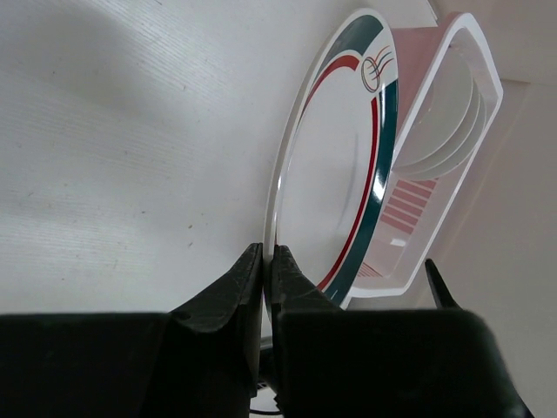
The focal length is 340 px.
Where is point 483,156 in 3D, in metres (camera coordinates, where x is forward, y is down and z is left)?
(0.803, -0.137, -0.481)

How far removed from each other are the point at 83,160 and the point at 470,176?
81.1 cm

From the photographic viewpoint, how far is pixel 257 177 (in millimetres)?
490

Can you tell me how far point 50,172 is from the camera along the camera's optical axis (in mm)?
311

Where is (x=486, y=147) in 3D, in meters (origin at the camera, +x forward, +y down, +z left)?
(0.801, -0.157, -0.487)

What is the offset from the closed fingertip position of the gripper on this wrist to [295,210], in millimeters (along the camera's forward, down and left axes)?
(18, -18, -13)

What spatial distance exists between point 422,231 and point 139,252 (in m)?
0.526

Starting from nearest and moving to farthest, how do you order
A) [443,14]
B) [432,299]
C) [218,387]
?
[218,387], [443,14], [432,299]

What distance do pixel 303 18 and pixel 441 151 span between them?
0.258 metres

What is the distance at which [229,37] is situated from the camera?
37.5 centimetres

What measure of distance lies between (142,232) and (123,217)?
0.032 metres

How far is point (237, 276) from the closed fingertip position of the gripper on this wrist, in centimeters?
4.7

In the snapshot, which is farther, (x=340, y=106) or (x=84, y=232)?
(x=84, y=232)

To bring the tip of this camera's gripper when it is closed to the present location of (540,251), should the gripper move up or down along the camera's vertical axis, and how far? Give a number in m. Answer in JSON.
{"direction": "down", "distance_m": 0.062}

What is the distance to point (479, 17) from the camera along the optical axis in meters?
0.612

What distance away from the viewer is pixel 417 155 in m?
0.461

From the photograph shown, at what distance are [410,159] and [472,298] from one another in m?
0.483

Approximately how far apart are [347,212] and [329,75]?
0.335 feet

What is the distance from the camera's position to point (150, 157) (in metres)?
0.371

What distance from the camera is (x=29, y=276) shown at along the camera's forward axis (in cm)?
33.5

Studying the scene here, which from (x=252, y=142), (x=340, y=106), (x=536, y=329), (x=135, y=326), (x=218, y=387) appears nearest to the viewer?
(x=135, y=326)

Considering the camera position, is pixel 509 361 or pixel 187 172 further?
pixel 509 361

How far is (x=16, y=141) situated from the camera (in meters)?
0.284

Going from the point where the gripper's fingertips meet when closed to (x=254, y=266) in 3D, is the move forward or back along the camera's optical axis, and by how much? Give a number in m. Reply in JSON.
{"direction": "back", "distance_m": 0.037}

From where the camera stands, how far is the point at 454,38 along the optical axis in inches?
18.24

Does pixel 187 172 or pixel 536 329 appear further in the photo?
pixel 536 329

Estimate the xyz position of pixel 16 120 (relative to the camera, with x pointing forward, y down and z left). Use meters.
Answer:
(0.279, -0.077, 0.219)
